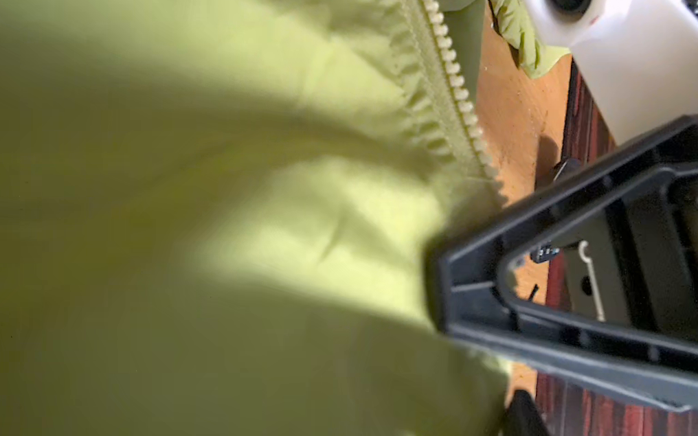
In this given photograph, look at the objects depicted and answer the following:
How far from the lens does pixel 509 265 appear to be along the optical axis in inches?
3.44

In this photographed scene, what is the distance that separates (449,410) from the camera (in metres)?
0.08

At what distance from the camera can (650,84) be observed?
0.397ft

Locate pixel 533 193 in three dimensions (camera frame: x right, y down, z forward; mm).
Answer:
(39, -4, 92)

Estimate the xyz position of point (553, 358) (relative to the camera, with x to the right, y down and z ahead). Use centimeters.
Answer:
(4.0, 2.5, 8.6)

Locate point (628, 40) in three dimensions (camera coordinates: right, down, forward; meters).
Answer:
(0.084, -0.050, 0.120)

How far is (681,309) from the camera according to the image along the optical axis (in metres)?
0.09

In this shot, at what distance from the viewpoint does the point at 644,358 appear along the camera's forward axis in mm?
86

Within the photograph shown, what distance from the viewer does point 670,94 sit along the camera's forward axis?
4.62 inches

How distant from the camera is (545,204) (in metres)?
0.09

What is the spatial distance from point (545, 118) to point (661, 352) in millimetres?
589

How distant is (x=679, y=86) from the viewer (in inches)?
4.50

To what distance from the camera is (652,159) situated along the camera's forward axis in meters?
0.09
